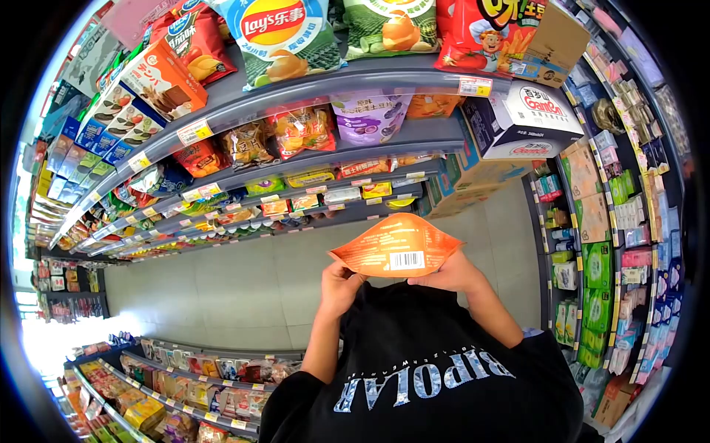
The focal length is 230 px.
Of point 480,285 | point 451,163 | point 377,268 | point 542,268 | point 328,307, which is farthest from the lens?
point 542,268

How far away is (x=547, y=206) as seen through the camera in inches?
50.64

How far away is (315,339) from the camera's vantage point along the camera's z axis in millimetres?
400

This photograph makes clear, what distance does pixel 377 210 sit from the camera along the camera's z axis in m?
1.332

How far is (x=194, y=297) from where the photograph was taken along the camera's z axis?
146.9 centimetres

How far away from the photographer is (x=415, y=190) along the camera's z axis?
104.6 cm

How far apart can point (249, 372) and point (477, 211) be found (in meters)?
1.835

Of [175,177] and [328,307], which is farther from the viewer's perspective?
[175,177]

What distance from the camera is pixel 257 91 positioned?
0.288 meters

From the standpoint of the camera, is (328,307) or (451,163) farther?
(451,163)

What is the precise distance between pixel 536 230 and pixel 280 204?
5.975 feet

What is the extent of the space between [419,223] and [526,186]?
1747 mm

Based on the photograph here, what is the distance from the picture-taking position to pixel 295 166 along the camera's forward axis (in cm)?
70.3

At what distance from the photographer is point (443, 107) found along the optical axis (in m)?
0.503

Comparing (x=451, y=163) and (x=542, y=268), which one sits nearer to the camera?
(x=451, y=163)

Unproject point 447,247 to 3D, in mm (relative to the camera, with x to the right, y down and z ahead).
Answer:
(122, 24, 279)

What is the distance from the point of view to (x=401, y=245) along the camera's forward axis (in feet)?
0.856

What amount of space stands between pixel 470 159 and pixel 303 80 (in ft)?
1.762

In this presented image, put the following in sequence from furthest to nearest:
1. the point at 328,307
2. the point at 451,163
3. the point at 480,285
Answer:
the point at 451,163 > the point at 328,307 > the point at 480,285

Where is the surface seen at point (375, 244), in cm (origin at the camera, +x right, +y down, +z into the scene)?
(2.6, 1.9, 27.7)

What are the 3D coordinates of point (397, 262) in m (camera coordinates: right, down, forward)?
(0.050, 0.040, 0.259)

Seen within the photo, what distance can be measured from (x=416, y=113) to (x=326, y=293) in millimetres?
483

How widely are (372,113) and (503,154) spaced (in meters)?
0.395
